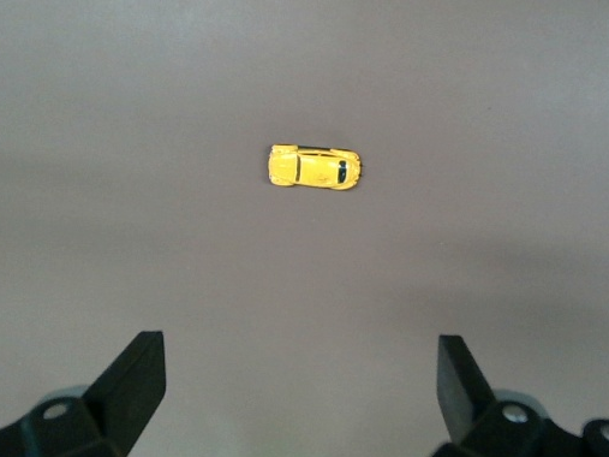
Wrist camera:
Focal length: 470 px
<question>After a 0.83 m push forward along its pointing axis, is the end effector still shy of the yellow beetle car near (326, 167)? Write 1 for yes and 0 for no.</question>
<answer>0</answer>
